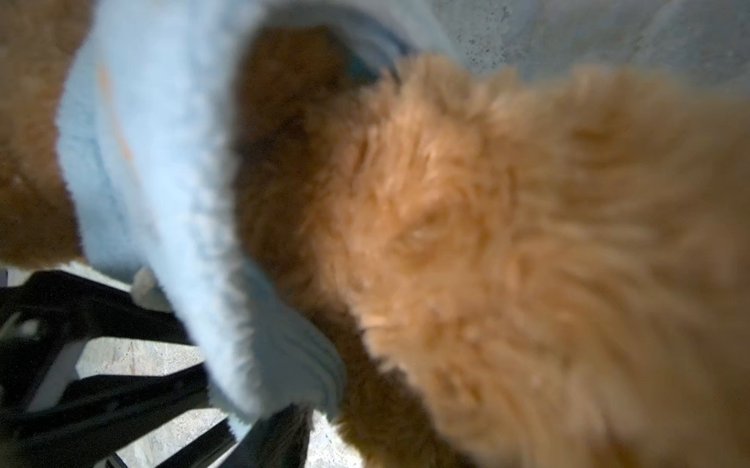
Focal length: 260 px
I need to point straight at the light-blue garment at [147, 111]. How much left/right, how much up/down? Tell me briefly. Approximately 4.4 cm to the left and 8.4 cm up.
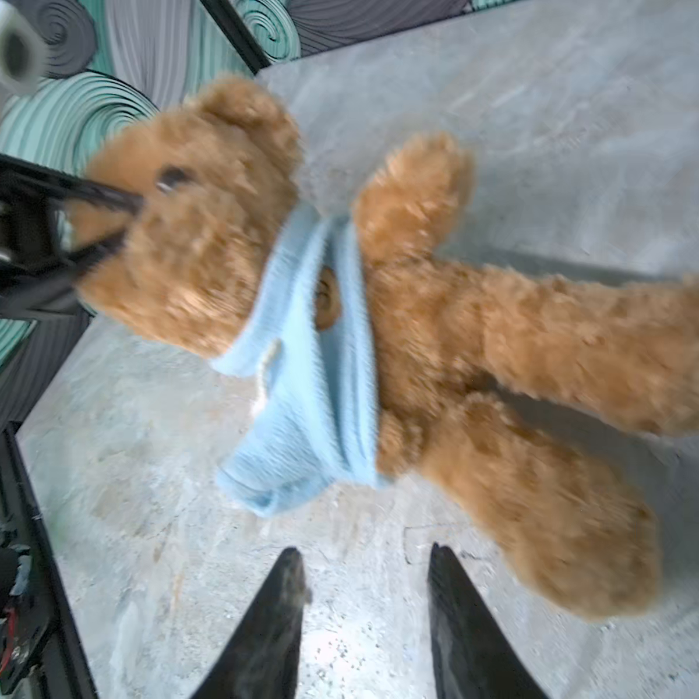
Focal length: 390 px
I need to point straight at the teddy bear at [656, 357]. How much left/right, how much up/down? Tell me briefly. Approximately 10.5 cm to the right and 2.1 cm up.
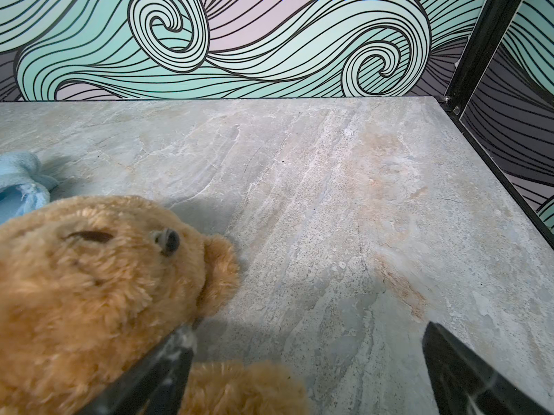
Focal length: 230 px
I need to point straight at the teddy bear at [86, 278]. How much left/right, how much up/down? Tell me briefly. Approximately 8.7 cm to the left and 2.1 cm up.
